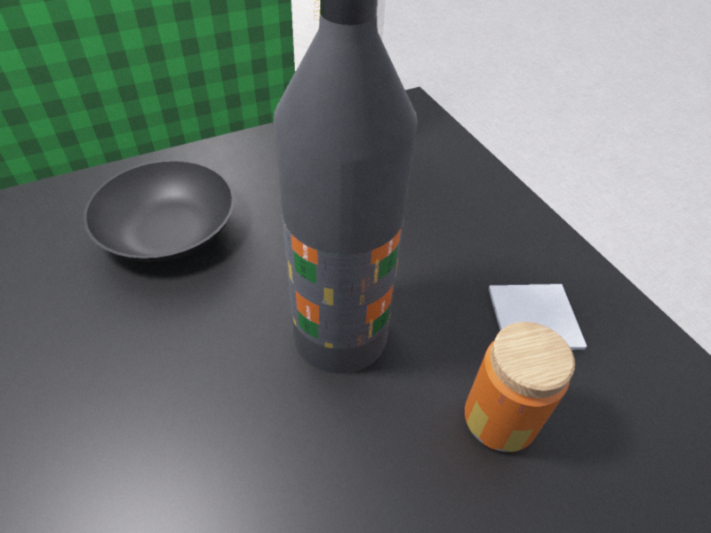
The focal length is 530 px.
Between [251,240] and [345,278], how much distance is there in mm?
231

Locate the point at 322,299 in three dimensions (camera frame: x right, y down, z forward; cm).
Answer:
(-2.5, 2.5, 39.7)

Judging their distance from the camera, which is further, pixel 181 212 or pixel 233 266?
pixel 181 212

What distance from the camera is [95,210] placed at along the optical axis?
0.56m

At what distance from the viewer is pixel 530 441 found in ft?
1.38

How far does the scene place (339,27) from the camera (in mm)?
272

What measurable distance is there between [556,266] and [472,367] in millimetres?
166

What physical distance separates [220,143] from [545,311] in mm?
445

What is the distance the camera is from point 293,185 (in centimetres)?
32.9

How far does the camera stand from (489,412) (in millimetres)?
397

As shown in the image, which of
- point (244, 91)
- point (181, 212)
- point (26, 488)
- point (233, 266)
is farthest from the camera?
point (244, 91)

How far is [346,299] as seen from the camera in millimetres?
394

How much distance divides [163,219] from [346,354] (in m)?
0.28

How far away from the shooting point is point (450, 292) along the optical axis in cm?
53.8

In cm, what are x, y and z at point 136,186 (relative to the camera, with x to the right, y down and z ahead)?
(-24.5, -9.0, 59.7)

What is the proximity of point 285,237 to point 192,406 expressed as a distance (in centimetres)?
17.4

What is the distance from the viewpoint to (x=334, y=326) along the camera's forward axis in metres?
0.42

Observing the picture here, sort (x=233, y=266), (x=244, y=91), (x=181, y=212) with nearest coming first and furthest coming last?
(x=233, y=266), (x=181, y=212), (x=244, y=91)

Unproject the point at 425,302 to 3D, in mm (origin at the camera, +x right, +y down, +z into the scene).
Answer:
(69, 36, 529)

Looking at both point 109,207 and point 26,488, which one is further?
point 109,207

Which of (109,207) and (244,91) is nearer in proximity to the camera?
(109,207)

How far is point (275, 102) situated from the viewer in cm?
104.4

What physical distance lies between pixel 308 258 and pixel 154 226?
0.28m
